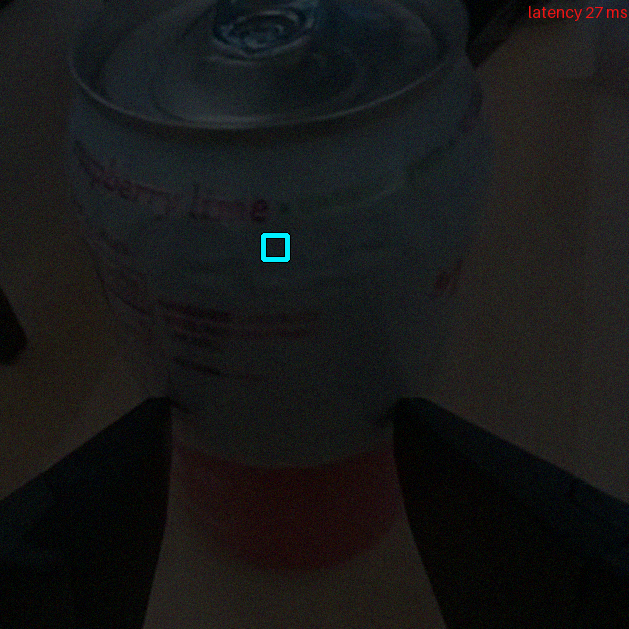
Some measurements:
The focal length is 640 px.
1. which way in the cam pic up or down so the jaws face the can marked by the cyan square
up
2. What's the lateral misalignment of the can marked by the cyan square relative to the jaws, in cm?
left: 0.4 centimeters
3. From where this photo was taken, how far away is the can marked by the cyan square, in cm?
about 8.0 centimeters
